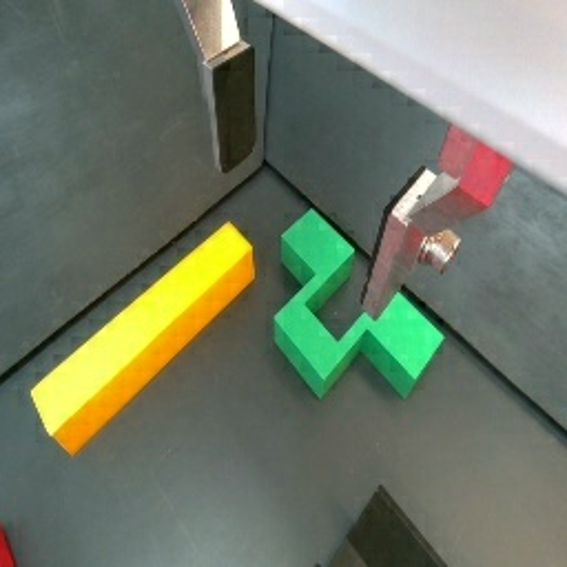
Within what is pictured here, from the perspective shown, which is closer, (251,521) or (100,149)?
(251,521)

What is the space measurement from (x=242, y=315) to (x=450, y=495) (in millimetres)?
210

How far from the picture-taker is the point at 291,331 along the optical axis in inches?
11.76

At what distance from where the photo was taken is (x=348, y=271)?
354mm

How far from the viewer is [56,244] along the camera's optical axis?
1.028ft

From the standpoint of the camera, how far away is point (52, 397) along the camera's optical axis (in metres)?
0.263

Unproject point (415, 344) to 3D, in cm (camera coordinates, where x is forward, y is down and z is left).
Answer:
(29.4, 3.7, -11.8)

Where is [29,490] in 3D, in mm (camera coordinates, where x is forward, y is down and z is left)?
(267, 119, 192)

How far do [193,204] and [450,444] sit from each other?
0.307 metres

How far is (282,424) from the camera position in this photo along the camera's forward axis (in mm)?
292

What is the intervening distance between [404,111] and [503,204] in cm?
9.1

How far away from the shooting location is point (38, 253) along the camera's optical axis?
30.7 centimetres

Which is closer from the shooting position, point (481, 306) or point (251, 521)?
point (251, 521)

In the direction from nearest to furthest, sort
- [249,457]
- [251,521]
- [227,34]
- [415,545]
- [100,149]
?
[227,34] < [415,545] < [251,521] < [249,457] < [100,149]

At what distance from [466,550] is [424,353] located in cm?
11.1

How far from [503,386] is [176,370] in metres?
0.295

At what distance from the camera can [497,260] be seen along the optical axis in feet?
0.892

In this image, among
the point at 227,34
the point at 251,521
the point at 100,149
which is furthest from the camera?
the point at 100,149

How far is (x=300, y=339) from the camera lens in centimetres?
29.5

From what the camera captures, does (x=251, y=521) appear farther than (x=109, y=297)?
No

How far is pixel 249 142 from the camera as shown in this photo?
177mm

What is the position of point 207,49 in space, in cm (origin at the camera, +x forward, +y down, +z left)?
(14.6, -7.5, 3.0)

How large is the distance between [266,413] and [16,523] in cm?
19.6
